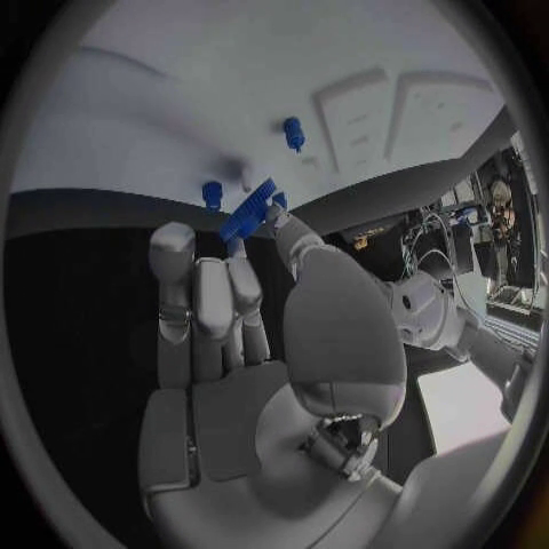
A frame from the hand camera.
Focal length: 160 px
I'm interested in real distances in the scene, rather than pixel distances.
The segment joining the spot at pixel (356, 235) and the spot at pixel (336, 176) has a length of 1637 mm.
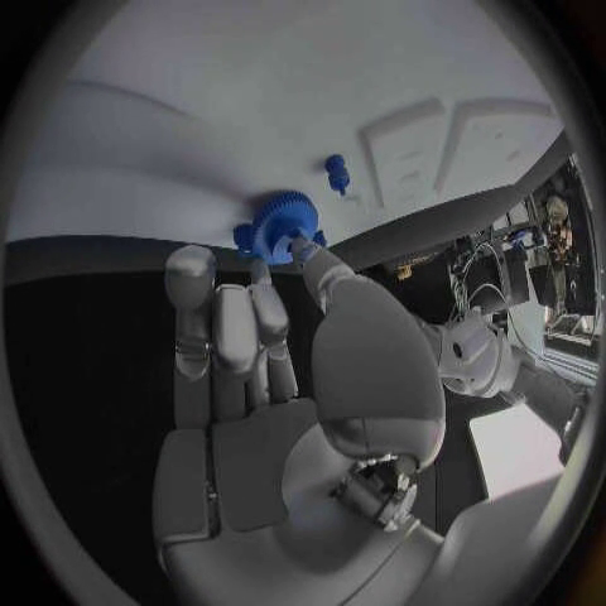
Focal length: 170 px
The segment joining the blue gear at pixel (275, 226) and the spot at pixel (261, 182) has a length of 32 mm.
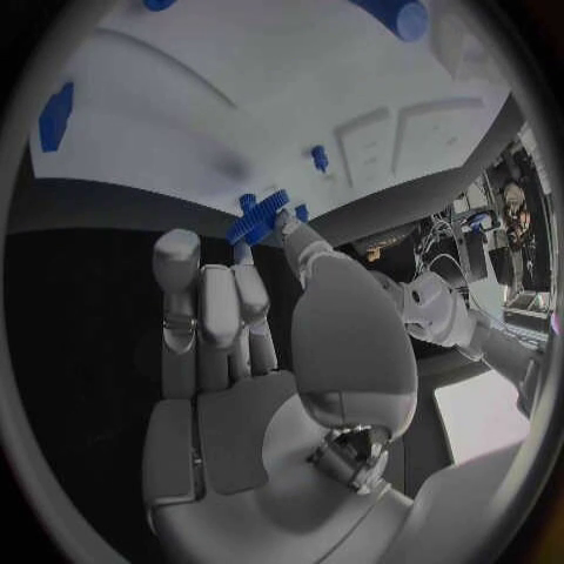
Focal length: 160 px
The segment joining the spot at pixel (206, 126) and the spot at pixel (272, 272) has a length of 823 mm.
